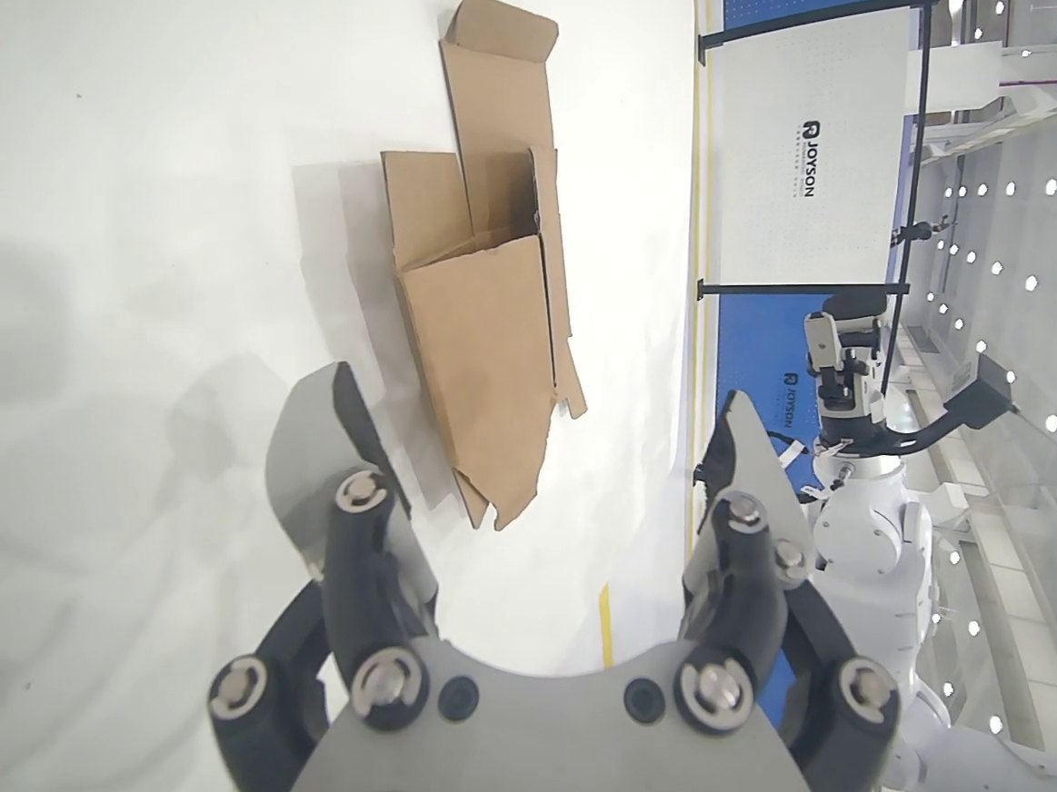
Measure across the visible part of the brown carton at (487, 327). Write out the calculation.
True size ≈ 23.2 cm
Endpoints: (463, 1), (502, 527)
Size in the image = √((502 − 463)² + (527 − 1)²) = 527 px
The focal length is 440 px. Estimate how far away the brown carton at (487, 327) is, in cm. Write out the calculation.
Distance = focal length × true size / size in the image = 440 × 23.2 / 527 = 19.4 cm
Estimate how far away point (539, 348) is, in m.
0.21
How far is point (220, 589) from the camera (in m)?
0.13
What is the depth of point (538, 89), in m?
0.23
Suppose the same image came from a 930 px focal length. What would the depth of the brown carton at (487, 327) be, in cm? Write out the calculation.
Distance = focal length × true size / size in the image = 930 × 23.2 / 527 = 40.9 cm
